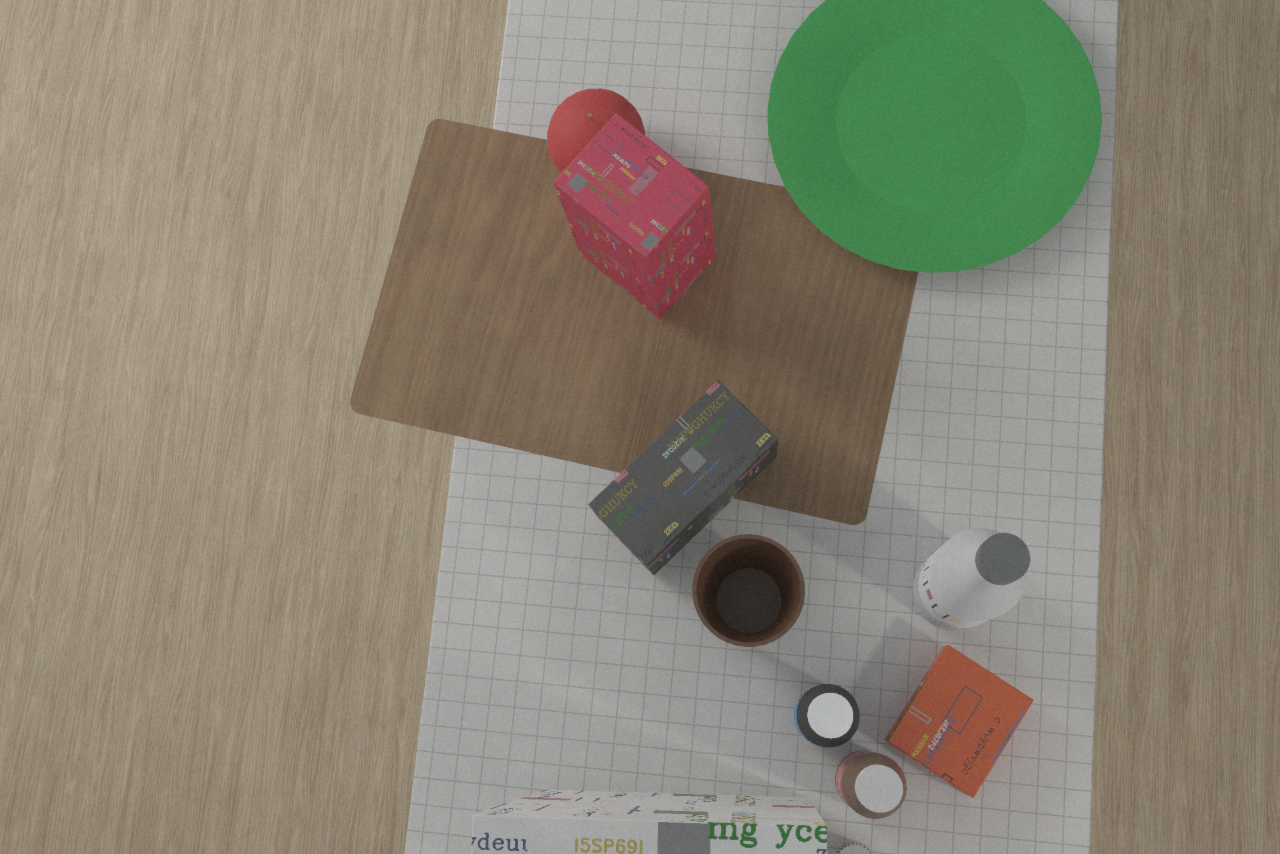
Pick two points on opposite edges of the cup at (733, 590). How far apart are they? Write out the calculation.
Actual span ~ 7.9 cm
Edge pixels: (692, 590), (804, 590)
Span in pixels = 804 - 692 = 112 px
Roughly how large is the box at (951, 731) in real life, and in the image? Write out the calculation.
Actual span ~ 8.3 cm
Edge pixels: (928, 769), (989, 672)
Span in pixels = sqrt((989 - 928)**2 + (769 - 672)**2) = 115 px
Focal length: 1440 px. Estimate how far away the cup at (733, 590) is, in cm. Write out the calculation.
Distance = focal length * actual span / span in pixels = 1440 * 7.9 / 112 = 101.6 cm
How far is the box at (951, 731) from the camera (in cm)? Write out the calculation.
Distance = focal length * actual span / span in pixels = 1440 * 8.3 / 115 = 103.9 cm
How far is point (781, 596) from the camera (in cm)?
109.2
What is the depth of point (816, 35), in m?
1.170
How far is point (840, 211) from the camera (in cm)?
114.1
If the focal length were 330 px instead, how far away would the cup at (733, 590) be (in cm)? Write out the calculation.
Distance = focal length * actual span / span in pixels = 330 * 7.9 / 112 = 23.3 cm
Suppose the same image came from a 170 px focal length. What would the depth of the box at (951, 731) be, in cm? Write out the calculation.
Distance = focal length * actual span / span in pixels = 170 * 8.3 / 115 = 12.3 cm
